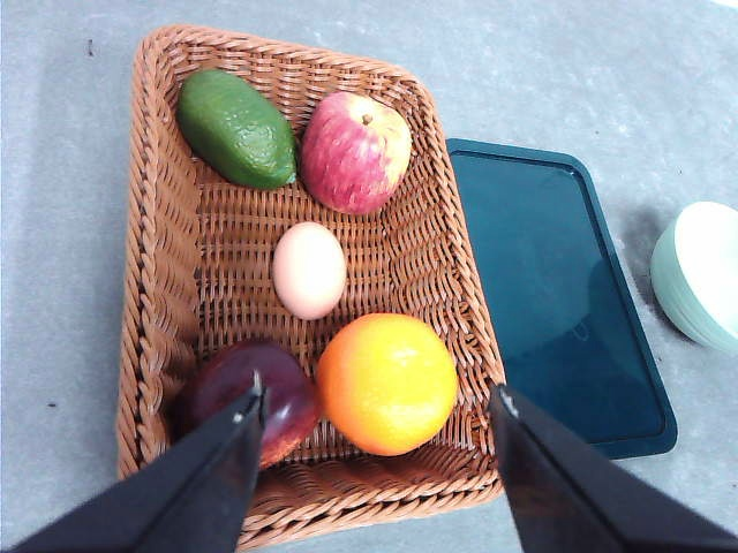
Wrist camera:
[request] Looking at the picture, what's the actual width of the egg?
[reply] Approximately 0.044 m.
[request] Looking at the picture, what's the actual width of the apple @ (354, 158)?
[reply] Approximately 0.067 m.
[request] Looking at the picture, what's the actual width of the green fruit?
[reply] Approximately 0.054 m.
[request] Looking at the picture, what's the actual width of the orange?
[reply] Approximately 0.074 m.
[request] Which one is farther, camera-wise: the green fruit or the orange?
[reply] I think the green fruit.
